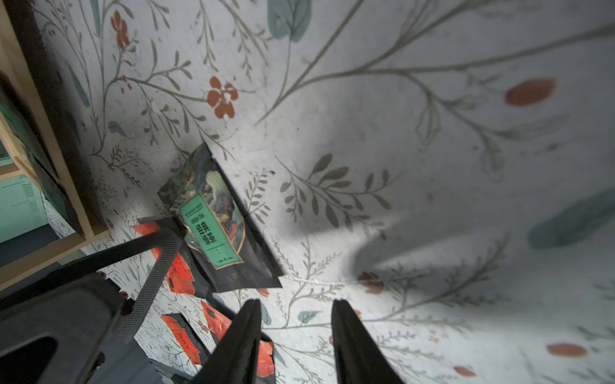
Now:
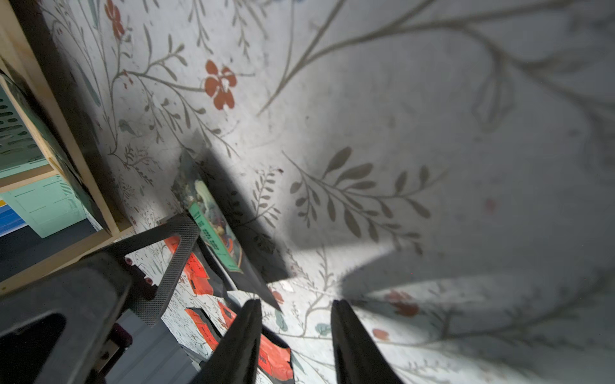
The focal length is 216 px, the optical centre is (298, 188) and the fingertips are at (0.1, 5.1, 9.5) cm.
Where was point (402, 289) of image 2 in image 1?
[371, 270]
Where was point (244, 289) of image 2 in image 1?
[230, 287]
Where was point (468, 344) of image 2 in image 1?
[421, 312]
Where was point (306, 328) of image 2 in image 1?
[289, 318]
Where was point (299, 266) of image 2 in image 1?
[285, 258]
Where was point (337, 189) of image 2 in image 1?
[320, 188]
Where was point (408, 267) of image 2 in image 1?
[375, 251]
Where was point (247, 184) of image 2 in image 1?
[240, 184]
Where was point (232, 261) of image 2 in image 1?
[229, 250]
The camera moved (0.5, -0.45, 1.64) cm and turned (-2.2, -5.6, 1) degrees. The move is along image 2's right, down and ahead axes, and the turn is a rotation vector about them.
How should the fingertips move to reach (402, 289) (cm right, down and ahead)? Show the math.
Same point in image 1: (371, 270)
Lens distortion: small
Corrected for the turn = (371, 270) rotated by (2.2, 5.6, -1) degrees = (396, 262)
Shift in y = 262 - 289 = -27 px
Pixels from centre = 262 - 188 = 74 px
Depth = (focal length * move down - pixels from centre * move ahead) / shift = (216 * (-0.45) - 74 * 1.64) / (-27) = (-97.2 - 121.36) / (-27) = -218.56 / (-27) = 8.1 cm
Right of the camera ~ 3.9 cm
Down from the camera ~ 3.5 cm
Offset = (right, down, depth) - fingertips = (3.9, 3.5, 8.1) - (0.1, 5.1, 9.5) = (3.8, -1.6, -1.4) cm
Would closing now pinch that exact spot? no
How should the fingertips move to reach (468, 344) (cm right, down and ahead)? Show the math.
Same point in image 1: (421, 312)
Lens distortion: small
Corrected for the turn = (421, 312) rotated by (2.2, 5.6, -1) degrees = (450, 306)
Shift in y = 306 - 344 = -38 px
Pixels from centre = 306 - 188 = 118 px
Depth = (focal length * move down - pixels from centre * move ahead) / shift = (216 * (-0.45) - 118 * 1.64) / (-38) = (-97.2 - 193.52) / (-38) = -290.72 / (-38) = 7.7 cm
Right of the camera ~ 6.1 cm
Down from the camera ~ 5.2 cm
Offset = (right, down, depth) - fingertips = (6.1, 5.2, 7.7) - (0.1, 5.1, 9.5) = (6.0, 0.1, -1.8) cm
Would closing now pinch that exact spot? no
